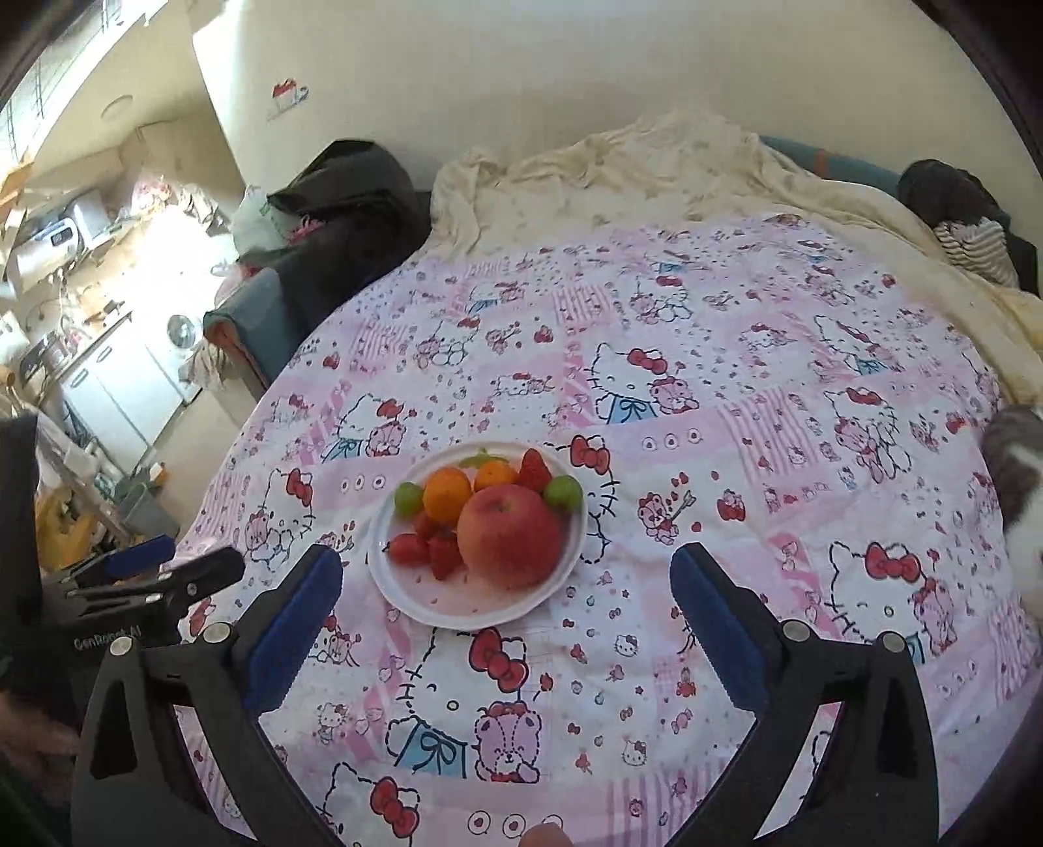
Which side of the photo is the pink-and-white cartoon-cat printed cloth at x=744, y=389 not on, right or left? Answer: left
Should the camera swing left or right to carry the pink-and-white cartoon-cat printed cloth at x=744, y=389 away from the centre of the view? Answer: left
